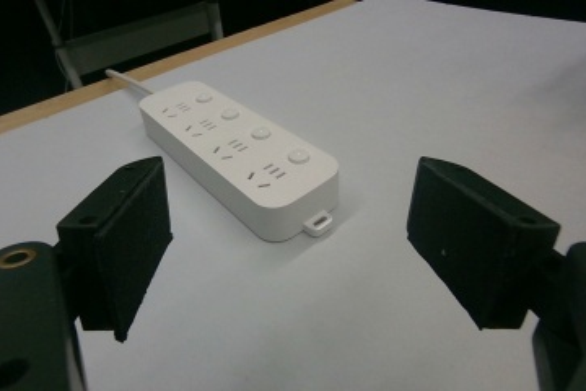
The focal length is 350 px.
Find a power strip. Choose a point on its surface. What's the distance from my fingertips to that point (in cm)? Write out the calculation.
Where the fingertips would meet: pixel (281, 180), depth ~ 10.8 cm
Power strip: pixel (240, 149), depth ~ 26.4 cm
Forward = object depth - fingertip depth = 26.4 - 10.8 = 15.6 cm
Right of the fingertips ~ -2.4 cm
Down from the fingertips ~ -3.0 cm
Total distance = sqrt(forward**2 + right**2 + down**2) = sqrt(15.6**2 + (-2.4)**2 + (-3.0)**2) = 16.1 cm
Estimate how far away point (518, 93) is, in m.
0.35
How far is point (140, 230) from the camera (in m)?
0.09
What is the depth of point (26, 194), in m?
0.29
